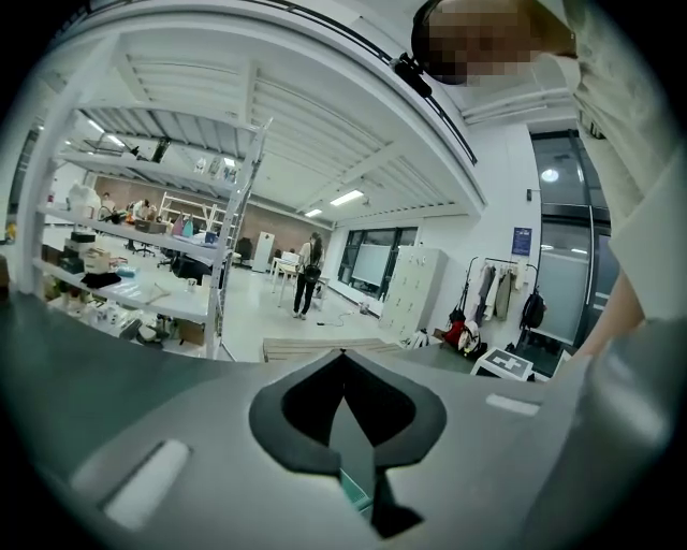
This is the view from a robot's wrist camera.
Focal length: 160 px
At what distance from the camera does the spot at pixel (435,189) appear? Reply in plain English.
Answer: Around 2.57 m.
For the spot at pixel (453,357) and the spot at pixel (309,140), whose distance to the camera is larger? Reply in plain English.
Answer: The spot at pixel (309,140) is further.
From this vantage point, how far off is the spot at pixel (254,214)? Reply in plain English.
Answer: I'd say 5.04 m.
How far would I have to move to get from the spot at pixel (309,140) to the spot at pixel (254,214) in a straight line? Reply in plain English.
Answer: Somewhere around 3.86 m.
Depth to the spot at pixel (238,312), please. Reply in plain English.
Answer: It's 2.29 m away.
